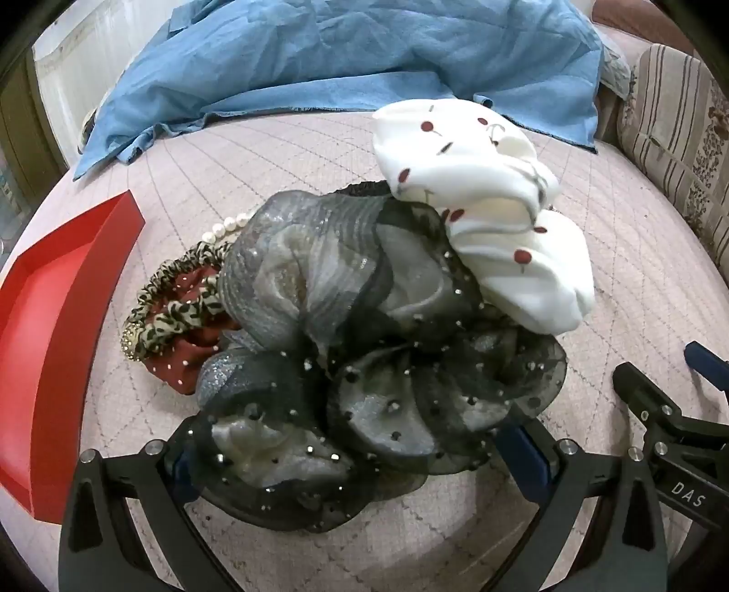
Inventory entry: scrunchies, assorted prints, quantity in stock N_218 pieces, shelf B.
In terms of distance from the camera, does the sheer grey-black dotted scrunchie located at (x=387, y=401) exceed the leopard-print scrunchie located at (x=175, y=305)? nope
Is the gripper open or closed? The gripper is open.
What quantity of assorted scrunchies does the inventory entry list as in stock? N_218 pieces
does the dark red dotted scrunchie located at (x=182, y=364) sit further than 32 mm away from the lens yep
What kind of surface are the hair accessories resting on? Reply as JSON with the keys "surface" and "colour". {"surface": "quilted fabric", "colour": "pale pinkish beige"}
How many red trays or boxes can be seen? There is one red tray or box.
